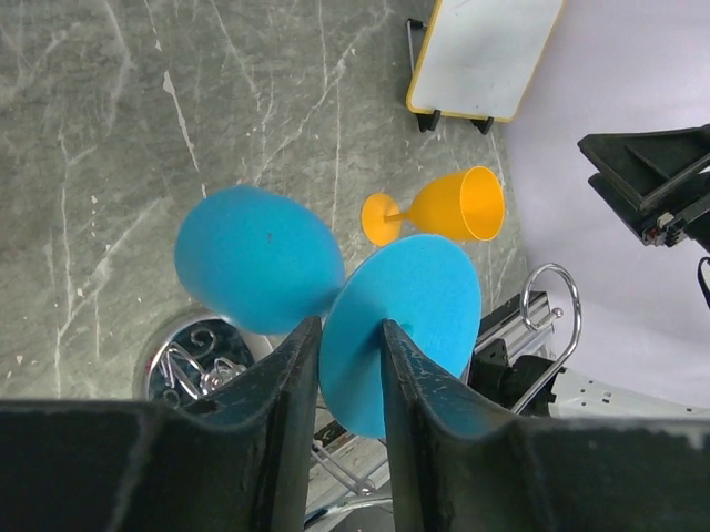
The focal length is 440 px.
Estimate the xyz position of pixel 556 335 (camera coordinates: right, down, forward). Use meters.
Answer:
(0.429, 0.141, 0.916)

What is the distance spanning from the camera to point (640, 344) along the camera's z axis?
0.794 metres

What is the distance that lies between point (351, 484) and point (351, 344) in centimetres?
47.8

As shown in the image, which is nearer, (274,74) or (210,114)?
(210,114)

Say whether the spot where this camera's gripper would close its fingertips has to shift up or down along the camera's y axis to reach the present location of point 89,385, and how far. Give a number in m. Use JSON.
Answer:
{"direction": "down", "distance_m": 0.083}

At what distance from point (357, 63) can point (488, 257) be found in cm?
39.9

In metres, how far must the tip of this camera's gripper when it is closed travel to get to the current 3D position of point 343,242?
0.415

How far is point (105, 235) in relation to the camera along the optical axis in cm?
38.7

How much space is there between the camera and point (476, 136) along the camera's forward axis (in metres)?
0.757

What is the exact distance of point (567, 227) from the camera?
0.825 meters

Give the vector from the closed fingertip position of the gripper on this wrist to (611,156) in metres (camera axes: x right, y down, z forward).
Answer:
(0.204, -0.108, 0.193)

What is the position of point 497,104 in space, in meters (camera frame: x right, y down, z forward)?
(0.242, -0.276, 0.727)

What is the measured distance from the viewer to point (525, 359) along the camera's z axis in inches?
25.52

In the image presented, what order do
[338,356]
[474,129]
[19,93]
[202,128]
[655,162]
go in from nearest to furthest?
[338,356]
[655,162]
[19,93]
[202,128]
[474,129]

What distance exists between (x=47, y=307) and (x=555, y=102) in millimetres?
812

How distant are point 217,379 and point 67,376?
0.359 meters

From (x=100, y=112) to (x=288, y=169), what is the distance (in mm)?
198

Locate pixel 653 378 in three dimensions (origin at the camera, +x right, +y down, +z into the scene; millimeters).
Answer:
(556, 203, 796)

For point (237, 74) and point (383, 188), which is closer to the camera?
point (237, 74)

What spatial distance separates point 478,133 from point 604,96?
0.678 feet

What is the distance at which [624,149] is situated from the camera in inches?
13.33

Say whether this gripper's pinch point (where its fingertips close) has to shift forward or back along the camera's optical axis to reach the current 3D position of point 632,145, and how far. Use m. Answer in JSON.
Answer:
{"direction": "forward", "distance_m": 0.186}

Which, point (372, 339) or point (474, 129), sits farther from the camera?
point (474, 129)

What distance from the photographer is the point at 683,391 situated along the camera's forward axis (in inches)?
30.20

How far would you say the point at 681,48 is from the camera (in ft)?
2.051

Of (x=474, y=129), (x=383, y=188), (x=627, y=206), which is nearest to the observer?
(x=627, y=206)

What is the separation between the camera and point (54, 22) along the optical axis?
0.365 meters
